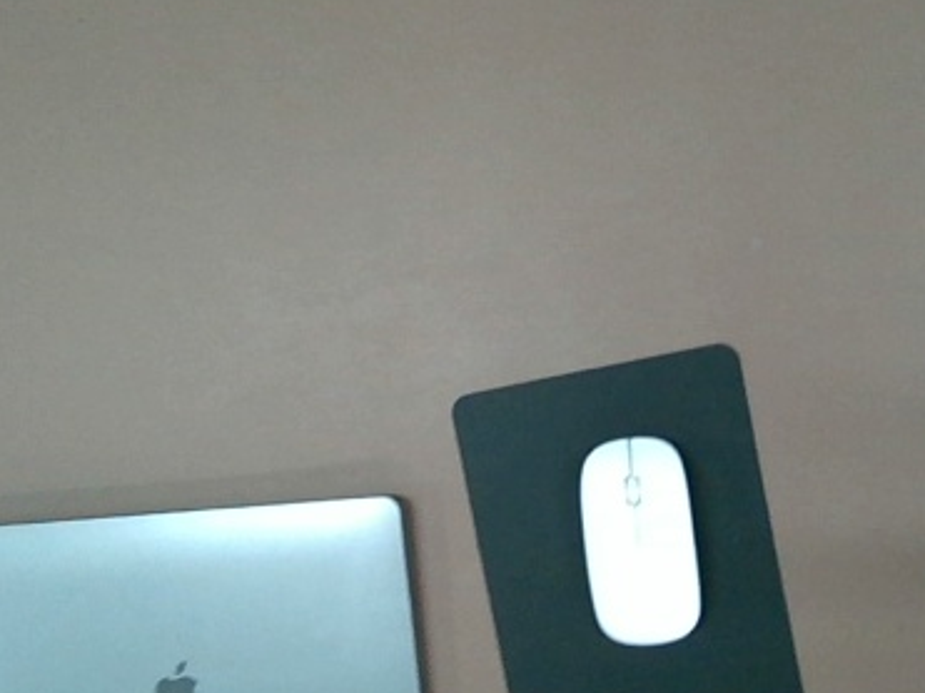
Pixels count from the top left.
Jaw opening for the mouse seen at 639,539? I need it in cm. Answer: roughly 5.7 cm
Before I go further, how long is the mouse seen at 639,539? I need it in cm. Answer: roughly 11.4 cm
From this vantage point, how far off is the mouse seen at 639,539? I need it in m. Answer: roughly 0.518 m
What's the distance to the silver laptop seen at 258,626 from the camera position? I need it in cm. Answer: roughly 56.8 cm
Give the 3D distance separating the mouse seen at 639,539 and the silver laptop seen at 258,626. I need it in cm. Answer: roughly 23.3 cm
